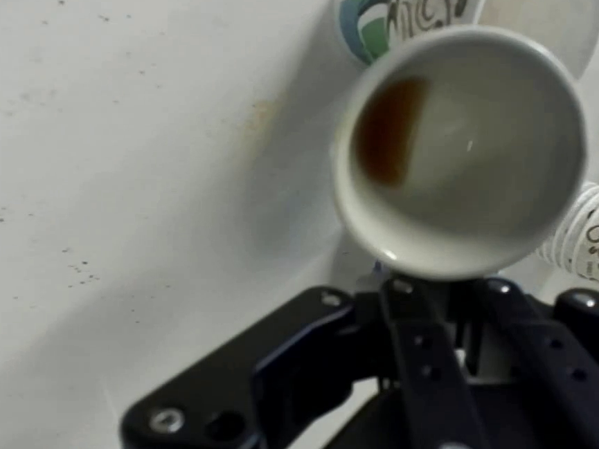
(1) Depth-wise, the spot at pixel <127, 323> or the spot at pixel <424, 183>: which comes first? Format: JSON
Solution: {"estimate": "spot at pixel <424, 183>"}
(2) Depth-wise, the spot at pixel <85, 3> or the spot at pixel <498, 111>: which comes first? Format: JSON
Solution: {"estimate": "spot at pixel <498, 111>"}
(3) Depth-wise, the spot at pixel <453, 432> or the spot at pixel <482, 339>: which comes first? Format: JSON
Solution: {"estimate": "spot at pixel <453, 432>"}
